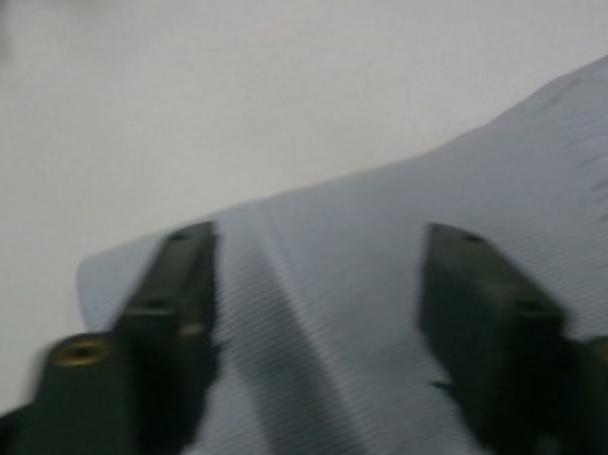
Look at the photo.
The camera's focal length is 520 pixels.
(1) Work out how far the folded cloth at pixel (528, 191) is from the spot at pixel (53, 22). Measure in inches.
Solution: roughly 9.6 inches
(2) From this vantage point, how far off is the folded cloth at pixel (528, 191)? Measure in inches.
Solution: Close to 6.5 inches.
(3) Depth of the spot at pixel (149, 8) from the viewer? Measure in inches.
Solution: Depth: 10.5 inches.
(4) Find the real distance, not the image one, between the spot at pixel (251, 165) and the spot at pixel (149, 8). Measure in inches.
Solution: Around 4.9 inches, point to point.
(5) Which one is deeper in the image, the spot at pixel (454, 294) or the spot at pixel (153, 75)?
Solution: I think the spot at pixel (153, 75).
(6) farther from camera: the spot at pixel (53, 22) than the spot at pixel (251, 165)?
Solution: yep
